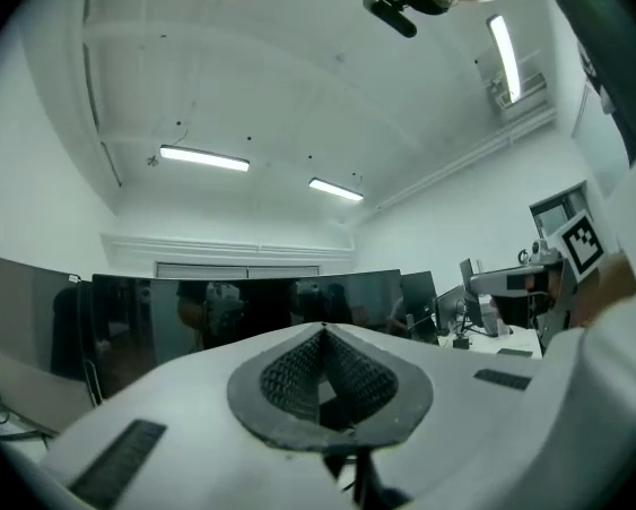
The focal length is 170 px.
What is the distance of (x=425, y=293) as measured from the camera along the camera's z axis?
132.2cm

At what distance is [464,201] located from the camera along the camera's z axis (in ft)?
7.956

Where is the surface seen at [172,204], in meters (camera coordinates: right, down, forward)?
(-2.856, -0.934, 2.678)

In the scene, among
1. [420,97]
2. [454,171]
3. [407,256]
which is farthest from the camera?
[407,256]

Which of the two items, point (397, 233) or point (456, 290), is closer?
point (456, 290)

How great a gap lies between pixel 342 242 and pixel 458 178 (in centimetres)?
316.8

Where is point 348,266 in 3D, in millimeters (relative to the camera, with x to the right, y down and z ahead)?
(890, 338, 4939)

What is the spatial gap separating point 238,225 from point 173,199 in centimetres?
144.5

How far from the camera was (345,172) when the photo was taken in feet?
10.847

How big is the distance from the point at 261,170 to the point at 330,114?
1635 mm

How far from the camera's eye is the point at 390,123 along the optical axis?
2095mm

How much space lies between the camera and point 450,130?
7.043 ft

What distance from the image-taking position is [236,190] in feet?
11.050

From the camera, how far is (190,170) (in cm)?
256.1

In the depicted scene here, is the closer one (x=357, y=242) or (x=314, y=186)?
(x=314, y=186)

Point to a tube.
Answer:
(505, 54)

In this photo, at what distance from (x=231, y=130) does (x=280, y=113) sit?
0.803 m

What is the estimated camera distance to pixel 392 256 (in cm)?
375.4
